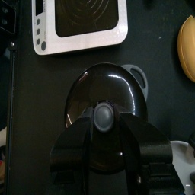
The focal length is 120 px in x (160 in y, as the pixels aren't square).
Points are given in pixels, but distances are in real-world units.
point-to-point distance pixel <151, 120>–pixel <102, 51> ... 15.0 centimetres.
camera-to-pixel <102, 51> distance ... 26.2 centimetres.
measured depth of pixel <60, 122> ... 27.1 centimetres.
range to pixel <151, 120> ... 23.9 centimetres.
